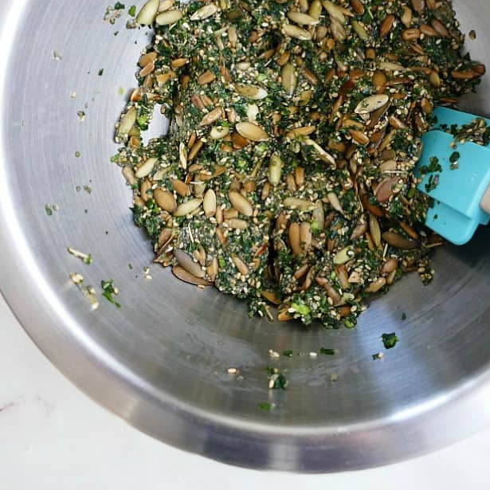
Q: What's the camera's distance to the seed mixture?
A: 0.411 metres
